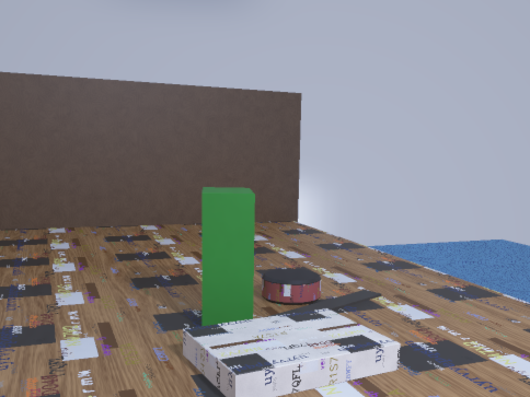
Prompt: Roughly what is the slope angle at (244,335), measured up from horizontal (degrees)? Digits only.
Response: 0

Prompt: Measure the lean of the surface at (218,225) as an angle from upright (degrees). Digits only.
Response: 0

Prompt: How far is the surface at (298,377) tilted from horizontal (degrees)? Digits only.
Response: 90

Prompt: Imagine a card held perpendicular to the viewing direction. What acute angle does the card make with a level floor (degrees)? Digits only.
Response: 84

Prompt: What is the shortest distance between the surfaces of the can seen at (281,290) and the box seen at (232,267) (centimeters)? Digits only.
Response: 3.5

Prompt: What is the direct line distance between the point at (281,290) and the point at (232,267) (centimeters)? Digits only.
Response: 12.5

